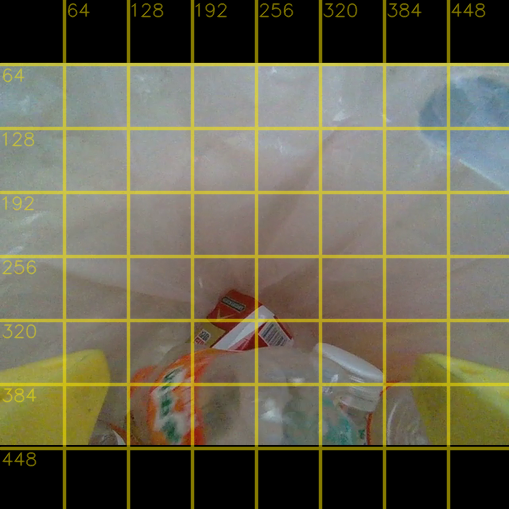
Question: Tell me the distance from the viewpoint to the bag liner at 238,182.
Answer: 144 mm

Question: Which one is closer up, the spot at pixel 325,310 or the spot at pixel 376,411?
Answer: the spot at pixel 376,411

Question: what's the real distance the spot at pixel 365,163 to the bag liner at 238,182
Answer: 56 mm

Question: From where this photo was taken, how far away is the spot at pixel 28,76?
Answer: 79 mm

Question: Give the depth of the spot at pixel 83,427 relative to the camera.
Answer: 83 mm

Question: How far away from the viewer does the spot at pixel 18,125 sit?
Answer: 86 mm

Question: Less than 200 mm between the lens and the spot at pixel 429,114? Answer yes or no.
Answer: yes

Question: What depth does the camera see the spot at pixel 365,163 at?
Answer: 128 mm

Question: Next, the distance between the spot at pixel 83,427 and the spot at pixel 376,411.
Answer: 138 mm

